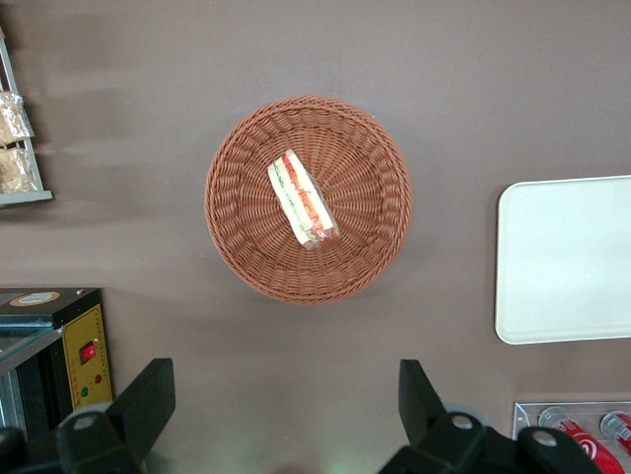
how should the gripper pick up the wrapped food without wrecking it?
grip it gently across its narrow sides and don't squeeze hard, since it looks soft and could get squashed.
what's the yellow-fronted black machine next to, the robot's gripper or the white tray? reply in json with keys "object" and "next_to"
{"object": "yellow-fronted black machine", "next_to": "robot's gripper"}
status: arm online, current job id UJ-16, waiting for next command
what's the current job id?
the current job id is UJ-16.
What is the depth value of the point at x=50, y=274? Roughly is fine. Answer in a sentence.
The depth is 622 mm.
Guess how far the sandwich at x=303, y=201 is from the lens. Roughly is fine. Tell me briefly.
About 493 mm from the camera.
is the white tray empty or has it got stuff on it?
the part of the white tray in view is empty.
